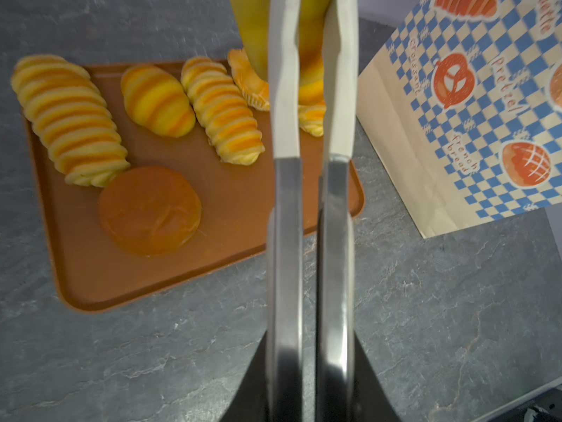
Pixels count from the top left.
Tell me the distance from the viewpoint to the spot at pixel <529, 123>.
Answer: 20.6 cm.
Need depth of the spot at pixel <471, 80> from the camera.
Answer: 23.5 cm.
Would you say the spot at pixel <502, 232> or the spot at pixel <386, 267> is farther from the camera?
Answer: The spot at pixel <502, 232>.
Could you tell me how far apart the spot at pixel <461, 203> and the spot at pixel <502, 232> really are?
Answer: 25.7 cm.
